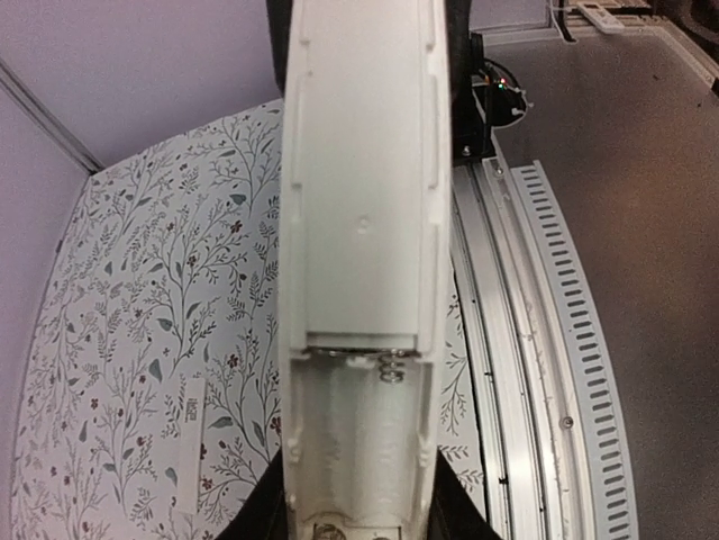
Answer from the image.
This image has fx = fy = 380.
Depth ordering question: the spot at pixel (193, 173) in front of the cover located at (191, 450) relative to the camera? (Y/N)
N

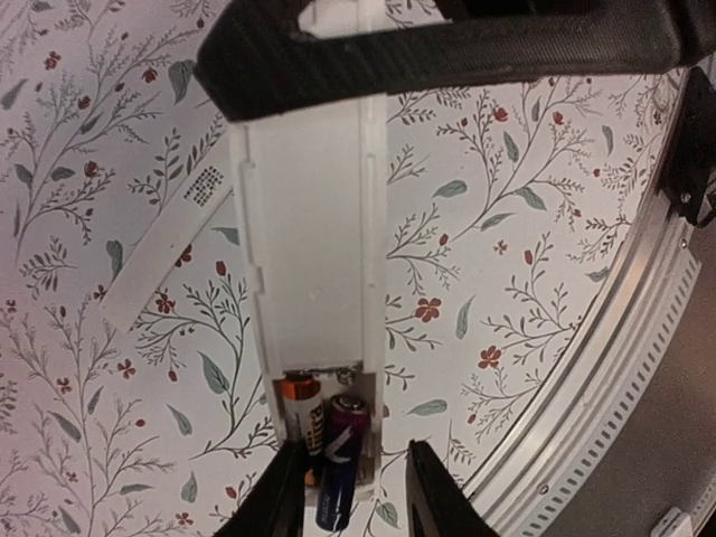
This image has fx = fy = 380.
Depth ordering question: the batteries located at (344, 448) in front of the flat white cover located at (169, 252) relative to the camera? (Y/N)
Y

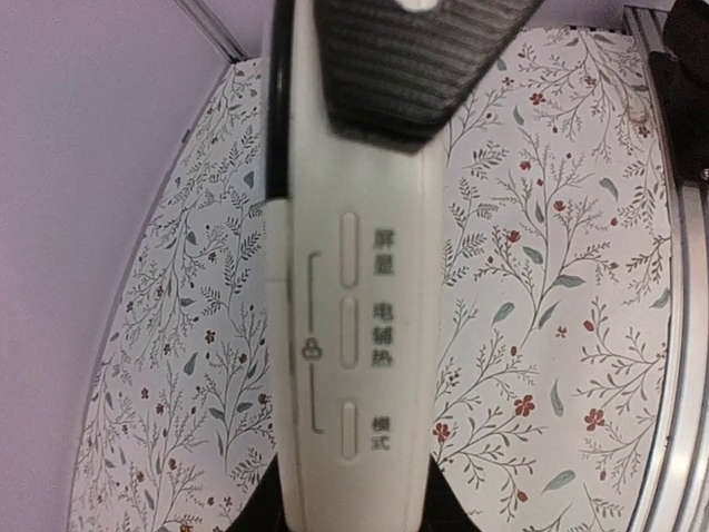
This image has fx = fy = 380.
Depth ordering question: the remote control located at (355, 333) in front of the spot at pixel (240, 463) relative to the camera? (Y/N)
Y

